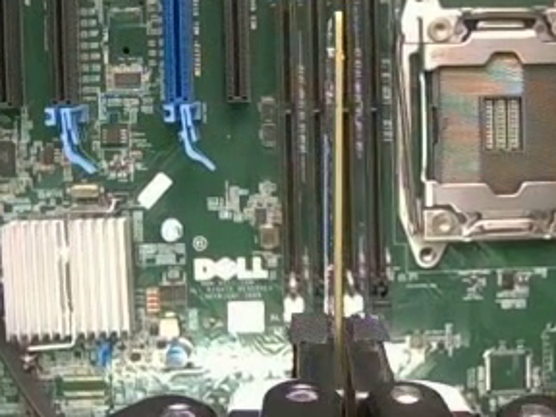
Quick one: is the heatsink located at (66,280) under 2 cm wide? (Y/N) N.
